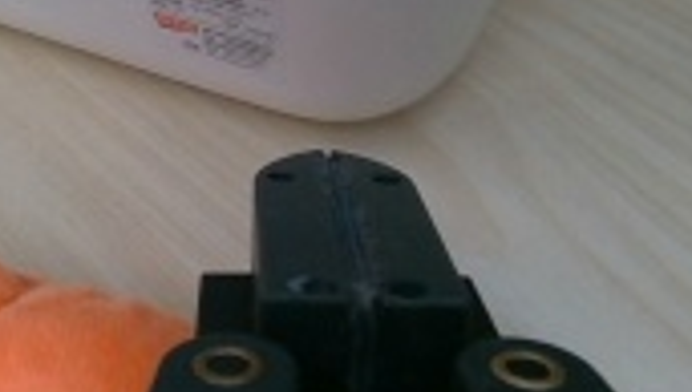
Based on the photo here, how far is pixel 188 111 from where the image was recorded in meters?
0.210

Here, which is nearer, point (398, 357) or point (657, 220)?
point (398, 357)

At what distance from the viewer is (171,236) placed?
0.195 meters

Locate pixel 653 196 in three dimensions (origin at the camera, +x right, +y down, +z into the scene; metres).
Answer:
(0.068, 0.000, 0.206)

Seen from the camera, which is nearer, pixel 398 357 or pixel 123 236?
pixel 398 357

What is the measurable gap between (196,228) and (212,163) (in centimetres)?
1.7

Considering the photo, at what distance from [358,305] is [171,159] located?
0.432ft

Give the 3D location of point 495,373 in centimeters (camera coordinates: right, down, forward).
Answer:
(1.2, 1.4, 7.4)

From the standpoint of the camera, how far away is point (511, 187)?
0.675 feet

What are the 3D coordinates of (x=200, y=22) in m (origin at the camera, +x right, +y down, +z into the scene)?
(-0.030, -0.035, 0.174)

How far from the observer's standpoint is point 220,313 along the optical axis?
0.091 metres

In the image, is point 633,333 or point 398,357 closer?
point 398,357

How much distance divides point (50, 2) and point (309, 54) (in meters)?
0.061

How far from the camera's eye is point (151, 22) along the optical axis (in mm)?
179

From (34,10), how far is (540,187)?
12.2cm

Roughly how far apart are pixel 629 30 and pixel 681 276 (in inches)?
2.59

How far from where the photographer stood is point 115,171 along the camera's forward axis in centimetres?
20.2

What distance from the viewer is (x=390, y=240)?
3.61 inches

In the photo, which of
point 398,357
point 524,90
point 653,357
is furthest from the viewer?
point 524,90

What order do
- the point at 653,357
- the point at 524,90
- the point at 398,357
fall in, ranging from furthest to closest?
the point at 524,90
the point at 653,357
the point at 398,357

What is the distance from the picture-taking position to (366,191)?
10.5 cm

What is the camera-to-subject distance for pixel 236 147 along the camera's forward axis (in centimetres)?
20.7
